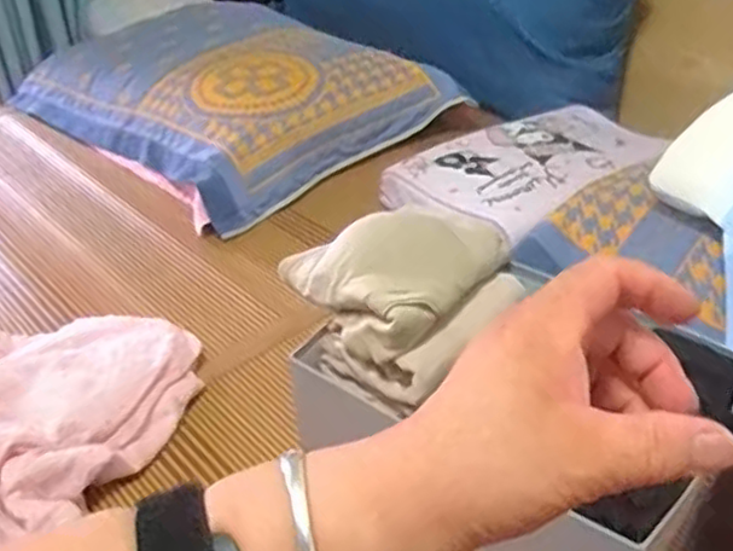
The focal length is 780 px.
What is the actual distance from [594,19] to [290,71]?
48.8 cm

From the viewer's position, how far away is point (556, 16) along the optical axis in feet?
4.116

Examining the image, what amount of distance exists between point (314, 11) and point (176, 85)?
0.499 meters

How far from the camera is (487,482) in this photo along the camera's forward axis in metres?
0.225

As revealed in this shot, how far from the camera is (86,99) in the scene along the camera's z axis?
1351 mm

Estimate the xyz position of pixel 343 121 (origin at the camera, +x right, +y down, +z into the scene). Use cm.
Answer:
(-3.3, -22.2, 113.6)

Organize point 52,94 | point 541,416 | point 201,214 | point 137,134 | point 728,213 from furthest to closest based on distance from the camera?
point 52,94 > point 137,134 > point 201,214 > point 728,213 > point 541,416

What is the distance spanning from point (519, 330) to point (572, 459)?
45 millimetres

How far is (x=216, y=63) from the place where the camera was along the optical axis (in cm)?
122.6

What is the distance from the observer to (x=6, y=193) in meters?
1.160

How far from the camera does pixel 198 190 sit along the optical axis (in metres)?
1.041

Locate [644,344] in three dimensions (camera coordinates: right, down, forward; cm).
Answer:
(10.1, 2.5, 27.9)

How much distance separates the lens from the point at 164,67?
51.08 inches

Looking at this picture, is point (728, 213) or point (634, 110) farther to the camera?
point (634, 110)

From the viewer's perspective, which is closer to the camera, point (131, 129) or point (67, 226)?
point (67, 226)

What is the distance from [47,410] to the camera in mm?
705

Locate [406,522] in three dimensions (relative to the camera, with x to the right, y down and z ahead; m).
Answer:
(0.012, 0.072, 0.227)

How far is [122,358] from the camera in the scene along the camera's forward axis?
29.89 inches

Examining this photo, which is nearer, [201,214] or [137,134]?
[201,214]

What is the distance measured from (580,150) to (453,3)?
0.449 metres

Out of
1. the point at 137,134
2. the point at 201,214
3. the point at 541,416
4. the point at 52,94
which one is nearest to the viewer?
the point at 541,416

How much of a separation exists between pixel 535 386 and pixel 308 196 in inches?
35.10

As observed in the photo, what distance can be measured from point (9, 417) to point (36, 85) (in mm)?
924
